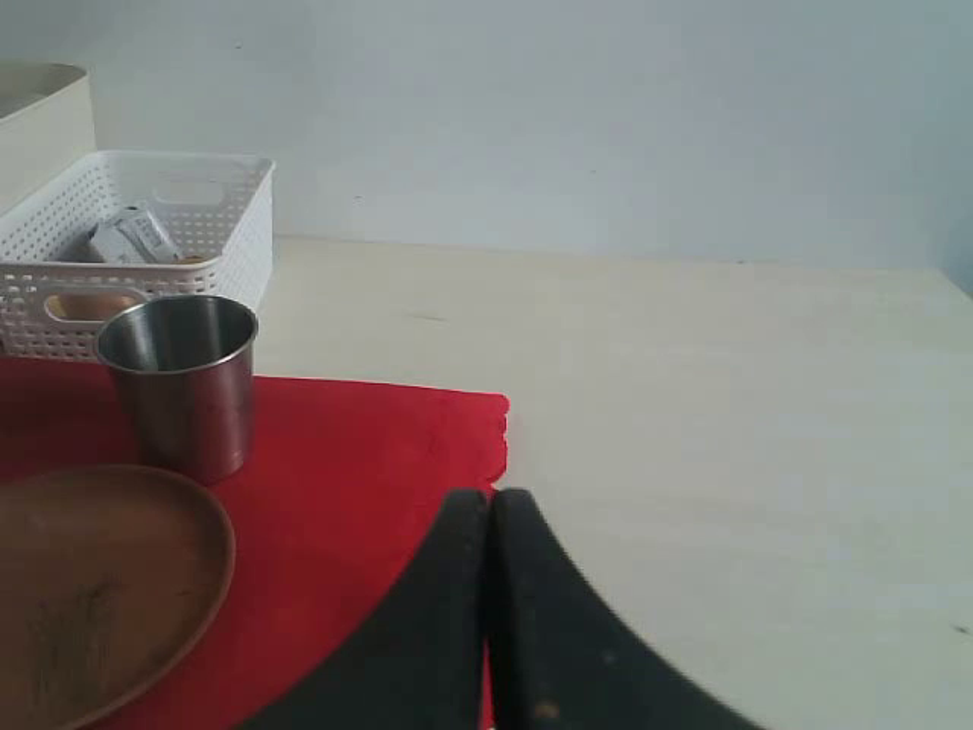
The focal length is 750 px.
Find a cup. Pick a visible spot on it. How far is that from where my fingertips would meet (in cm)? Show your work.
Where the fingertips would meet: at (493, 544), depth ≈ 12.0 cm
Cup: at (177, 353), depth ≈ 41.8 cm
Ahead = object depth − fingertip depth = 41.8 − 12.0 = 29.8 cm
Right of the fingertips ≈ -17.2 cm
Down from the fingertips ≈ -2.3 cm
Distance = √(ahead² + right² + down²) = √(29.8² + (-17.2)² + (-2.3)²) = 34.5 cm
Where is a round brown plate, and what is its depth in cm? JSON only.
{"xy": [116, 554], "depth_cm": 34.7}
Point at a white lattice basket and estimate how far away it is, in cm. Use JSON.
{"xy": [210, 201], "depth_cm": 62.8}
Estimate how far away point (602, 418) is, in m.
0.48
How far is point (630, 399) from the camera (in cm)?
50.1
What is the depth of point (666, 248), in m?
0.69
